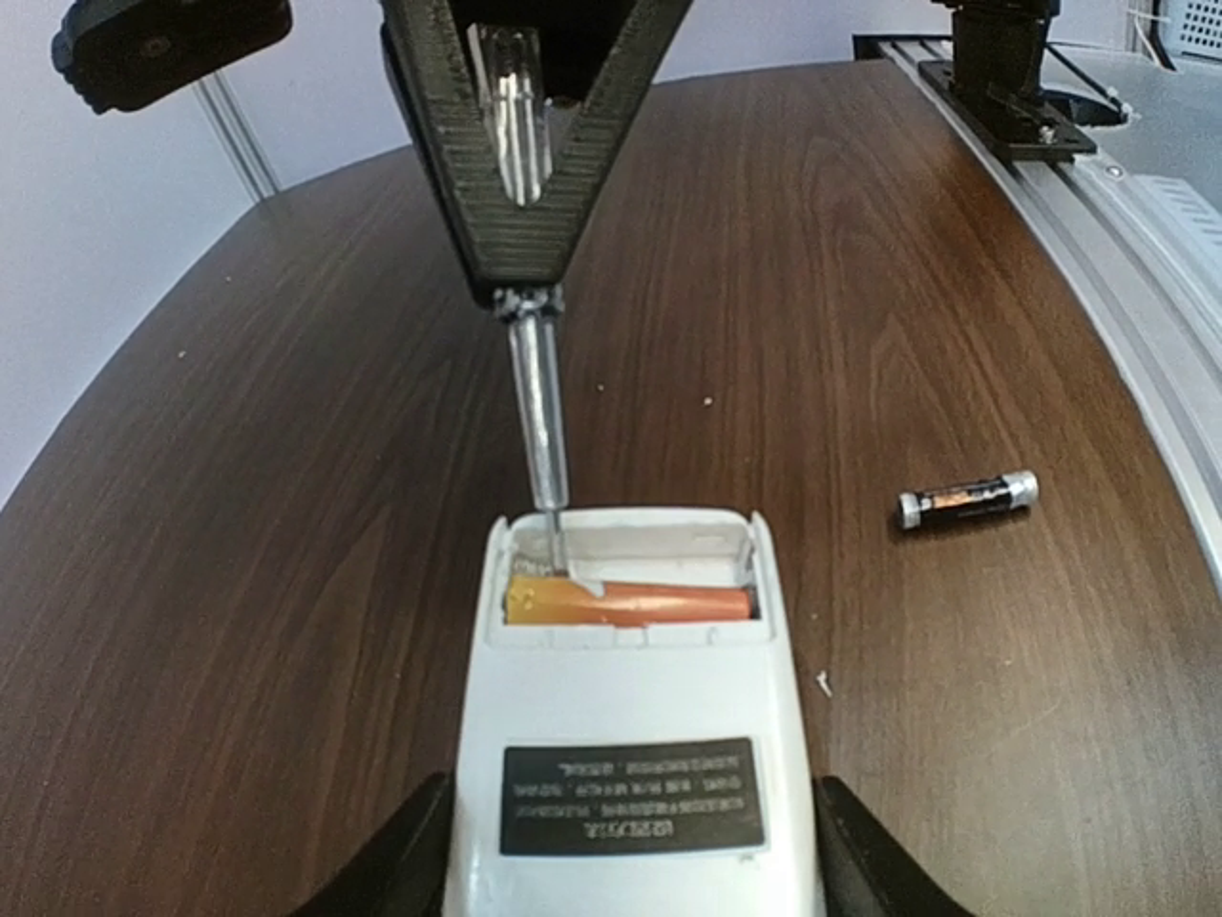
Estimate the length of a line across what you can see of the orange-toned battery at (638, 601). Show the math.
Actual size ≈ 4.3 cm
Endpoints: (506, 599), (752, 604)
Apparent size = √((752 − 506)² + (604 − 599)²) = 246 px
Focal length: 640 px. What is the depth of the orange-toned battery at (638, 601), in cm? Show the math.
Distance = focal length × actual size ÷ apparent size = 640 × 4.3 ÷ 246 = 11.2 cm
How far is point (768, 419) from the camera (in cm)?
20.8
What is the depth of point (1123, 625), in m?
0.131
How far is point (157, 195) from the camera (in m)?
0.513
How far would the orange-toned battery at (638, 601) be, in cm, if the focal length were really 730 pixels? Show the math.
Distance = focal length × actual size ÷ apparent size = 730 × 4.3 ÷ 246 = 12.8 cm
